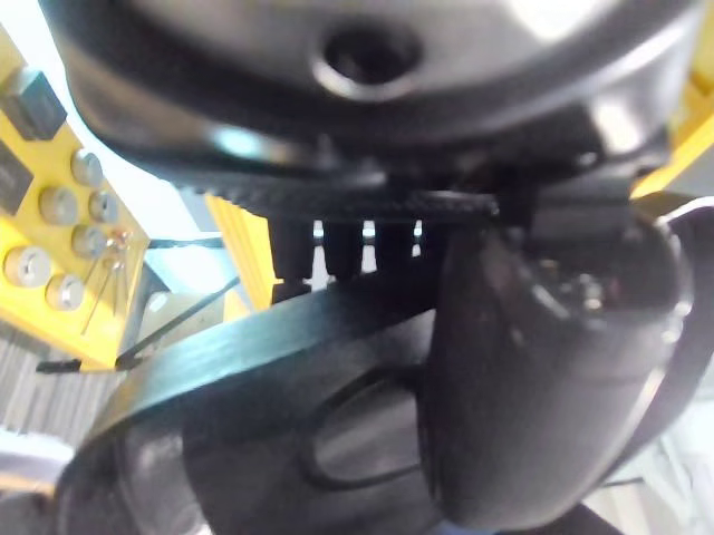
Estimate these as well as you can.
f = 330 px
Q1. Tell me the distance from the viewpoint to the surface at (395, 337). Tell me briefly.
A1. Measured from the camera, the surface at (395, 337) is 9.2 centimetres away.

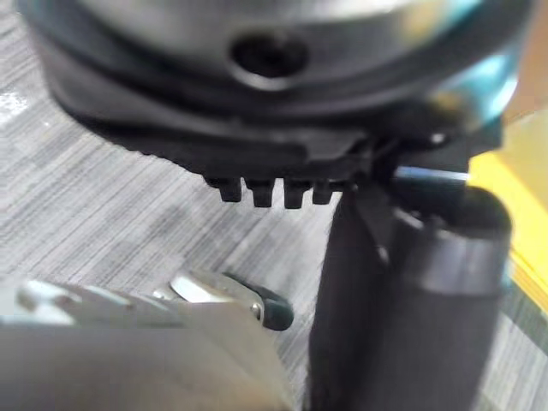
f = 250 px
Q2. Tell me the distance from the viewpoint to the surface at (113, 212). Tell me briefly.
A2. Measured from the camera, the surface at (113, 212) is 53.5 centimetres away.

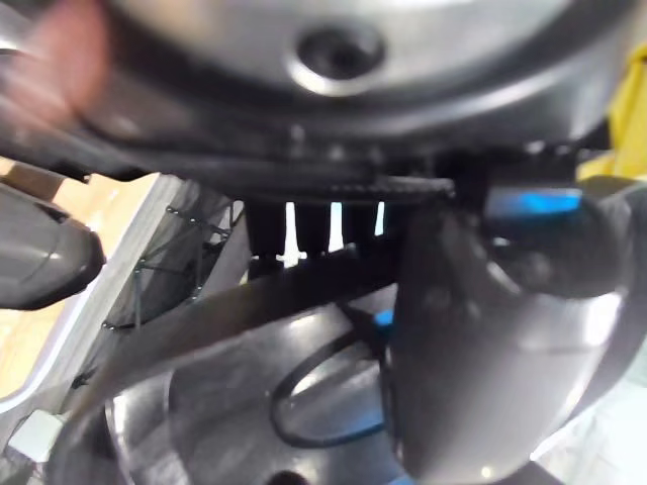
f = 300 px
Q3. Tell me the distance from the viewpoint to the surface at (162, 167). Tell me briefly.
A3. Measured from the camera, the surface at (162, 167) is 8.2 centimetres away.

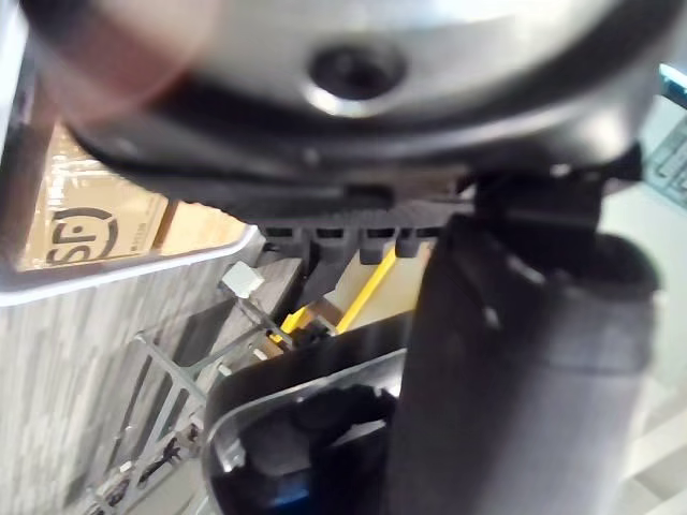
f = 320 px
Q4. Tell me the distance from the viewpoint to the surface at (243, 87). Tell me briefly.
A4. Measured from the camera, the surface at (243, 87) is 4.3 centimetres away.

